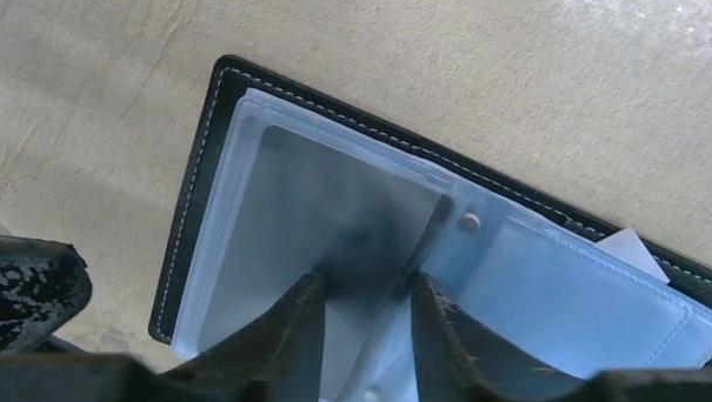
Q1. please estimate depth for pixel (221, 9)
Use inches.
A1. 5.3 in

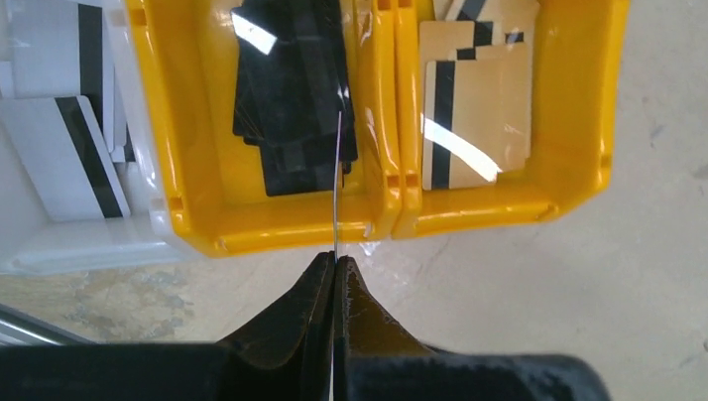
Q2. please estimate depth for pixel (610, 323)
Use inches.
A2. 14.7 in

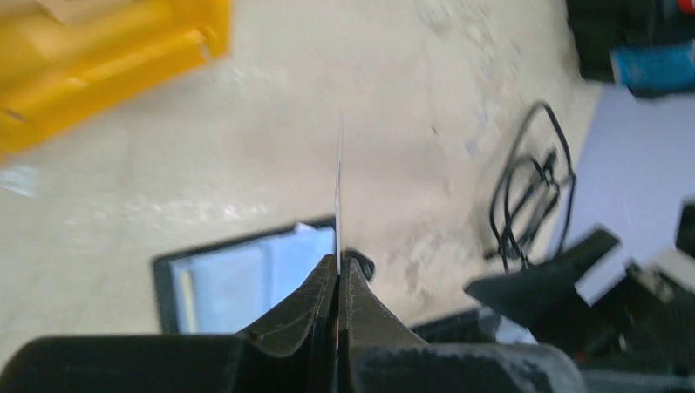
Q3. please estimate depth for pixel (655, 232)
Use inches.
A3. 24.5 in

